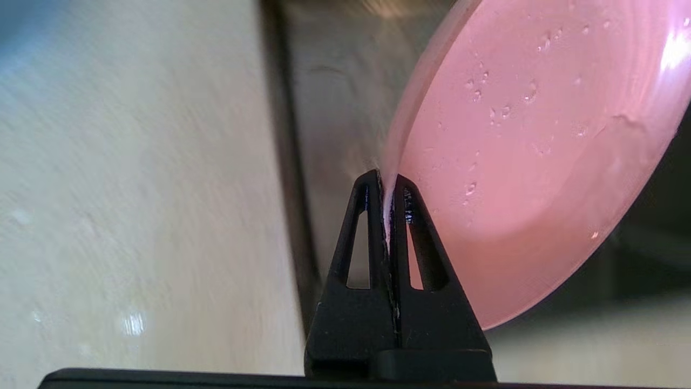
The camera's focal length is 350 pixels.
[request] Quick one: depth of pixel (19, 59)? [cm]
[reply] 24.2
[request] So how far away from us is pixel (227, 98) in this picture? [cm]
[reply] 26.8
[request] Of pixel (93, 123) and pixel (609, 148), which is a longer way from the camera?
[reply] pixel (93, 123)
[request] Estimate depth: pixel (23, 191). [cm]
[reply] 25.1
